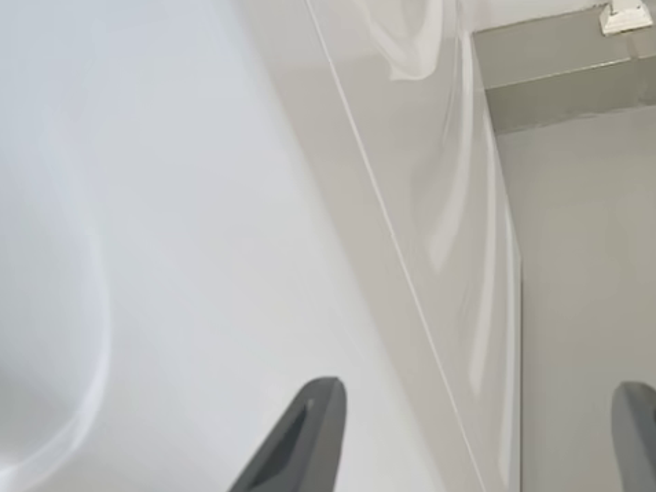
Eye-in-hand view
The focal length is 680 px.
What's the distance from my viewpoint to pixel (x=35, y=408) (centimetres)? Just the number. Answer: 33.0
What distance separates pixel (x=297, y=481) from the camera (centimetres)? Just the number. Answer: 8.1
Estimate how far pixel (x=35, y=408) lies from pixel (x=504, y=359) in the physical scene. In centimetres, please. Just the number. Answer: 30.6
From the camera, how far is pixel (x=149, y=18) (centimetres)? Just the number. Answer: 18.1
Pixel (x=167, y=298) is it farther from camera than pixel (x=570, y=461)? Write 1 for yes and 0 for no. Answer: 0
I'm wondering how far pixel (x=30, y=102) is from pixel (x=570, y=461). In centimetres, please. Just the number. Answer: 44.3
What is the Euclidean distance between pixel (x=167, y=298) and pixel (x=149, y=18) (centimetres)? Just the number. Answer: 9.7
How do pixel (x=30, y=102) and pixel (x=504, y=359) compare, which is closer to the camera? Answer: pixel (x=30, y=102)
